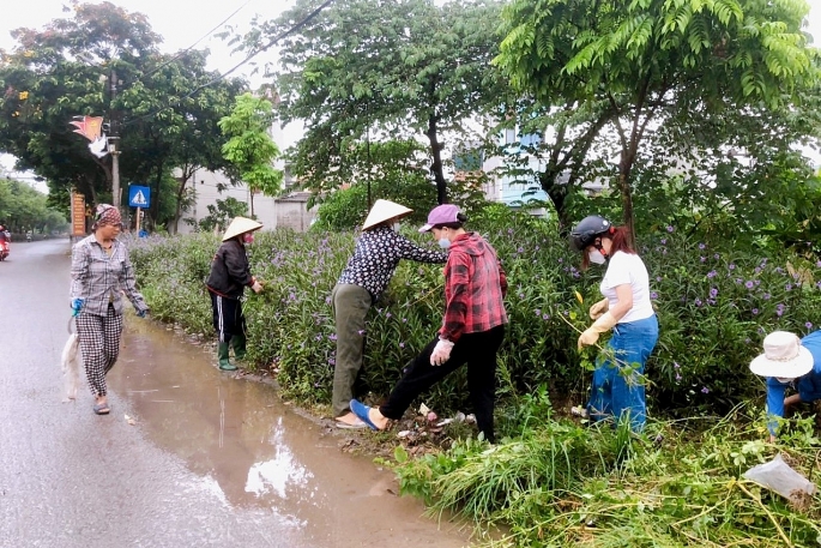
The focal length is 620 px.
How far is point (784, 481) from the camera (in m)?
2.512
